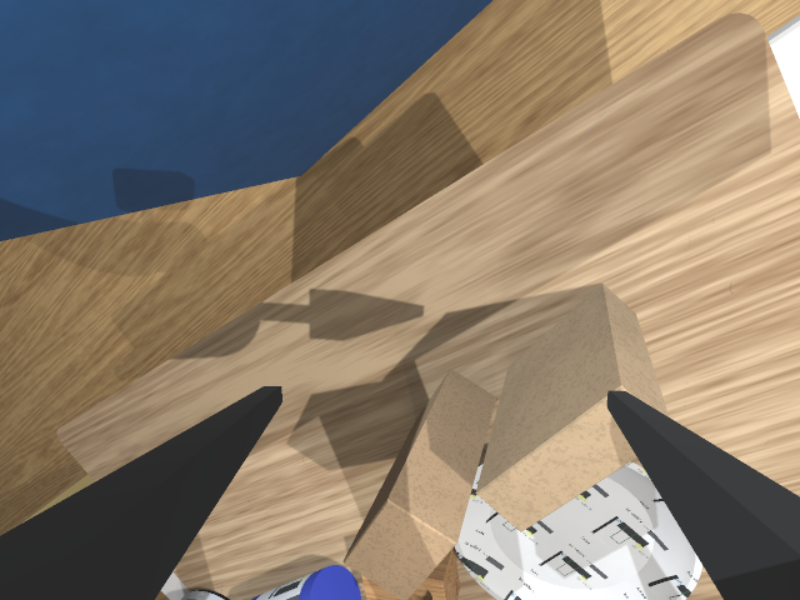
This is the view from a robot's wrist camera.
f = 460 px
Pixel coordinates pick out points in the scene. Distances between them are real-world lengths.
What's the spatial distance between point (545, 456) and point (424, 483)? Around 7.0 cm
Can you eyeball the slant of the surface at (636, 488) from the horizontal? Around 26 deg
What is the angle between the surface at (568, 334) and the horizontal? Around 90 deg
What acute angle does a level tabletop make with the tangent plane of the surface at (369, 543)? Around 0 deg
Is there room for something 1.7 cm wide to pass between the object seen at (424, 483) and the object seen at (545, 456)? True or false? True
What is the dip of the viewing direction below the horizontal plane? Around 61 deg
